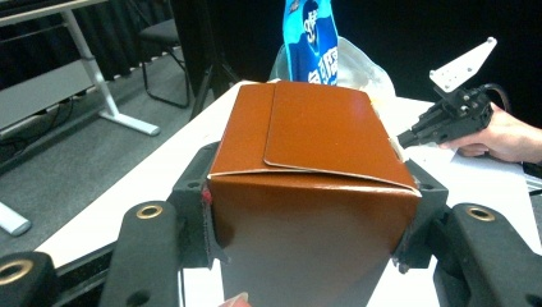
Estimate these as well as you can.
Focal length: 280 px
Question: Pixel (x=164, y=106) or pixel (x=326, y=205): which one is nearer the camera?
Answer: Pixel (x=326, y=205)

Question: i need the depth for pixel (x=403, y=51)
Answer: Around 101.5cm

Question: How far apart, point to point, are pixel (x=164, y=106) and pixel (x=372, y=160)?
Answer: Around 192.0cm

